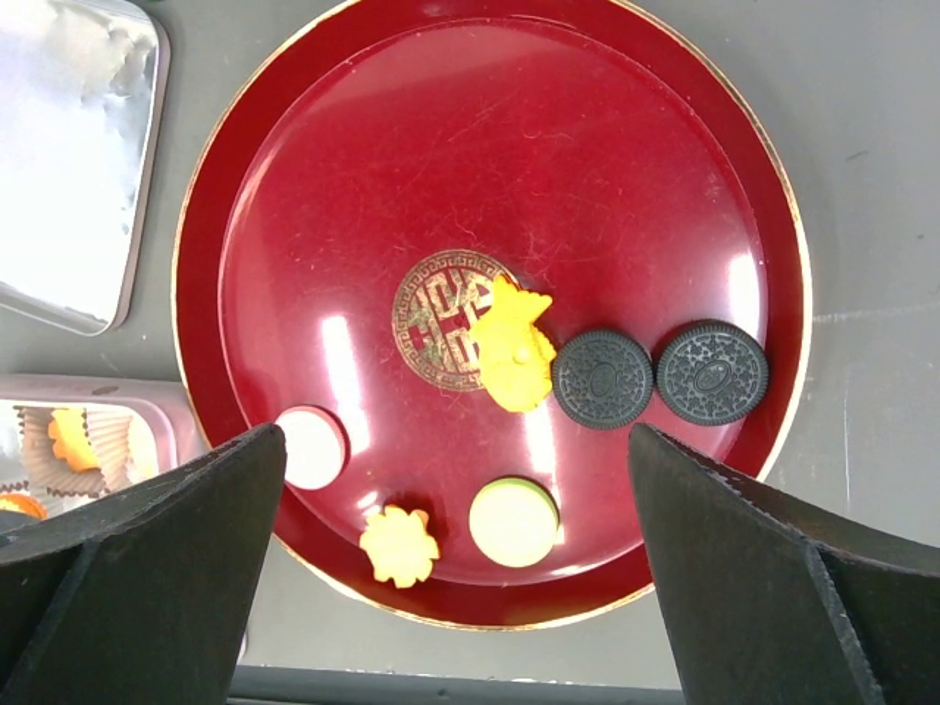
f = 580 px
[INFO] the yellow flower at (397, 542) offset from the gripper tips along pointing direction: 37 millimetres
[INFO] the yellow flower at (397, 542) lateral offset from jaws: left: 34 millimetres
[INFO] TCP to the plate at (422, 147) along tool axis: 176 millimetres
[INFO] the plate at (422, 147) L-R distance from jaws: left: 19 millimetres
